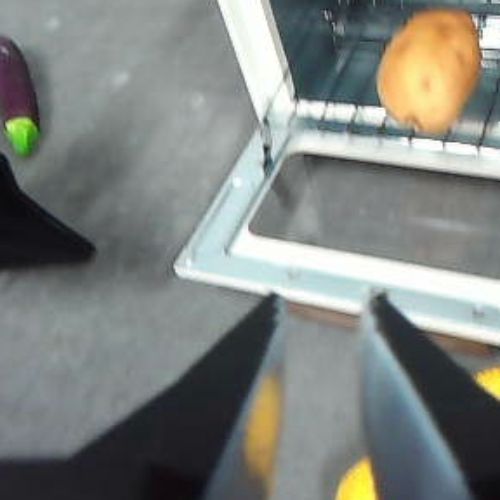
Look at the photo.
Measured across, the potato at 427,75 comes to 2.5 inches.
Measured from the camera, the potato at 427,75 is 19.3 inches away.
